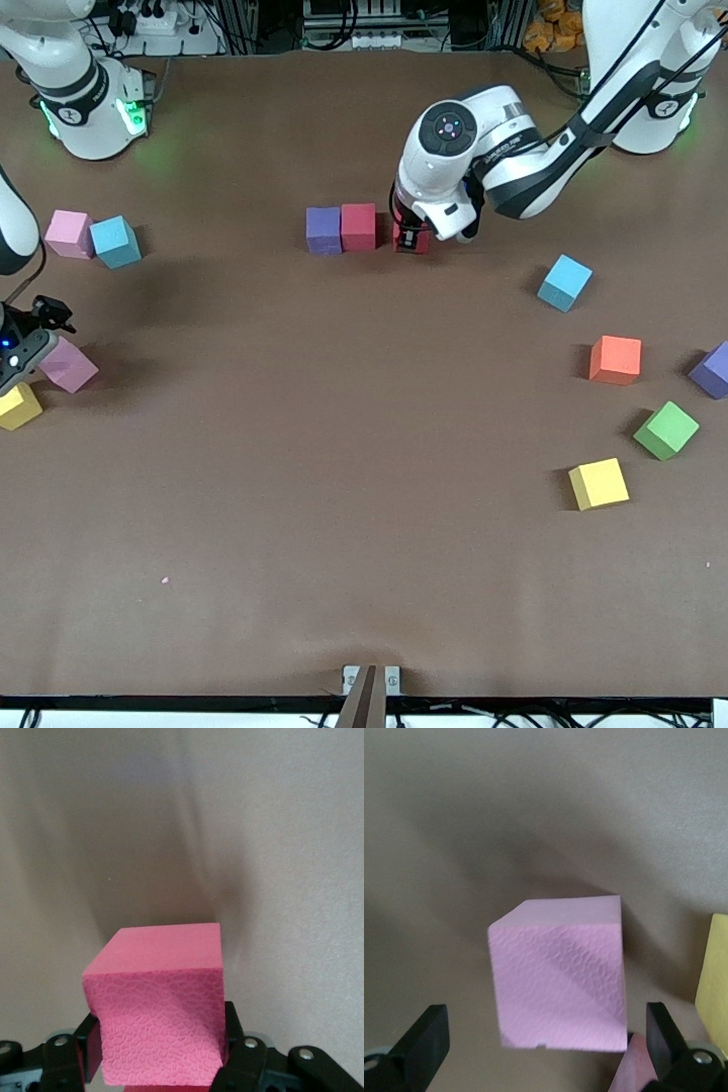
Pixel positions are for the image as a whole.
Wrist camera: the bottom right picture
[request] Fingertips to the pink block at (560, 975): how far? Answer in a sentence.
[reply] The fingertips are 1.3 in from the pink block at (560, 975).
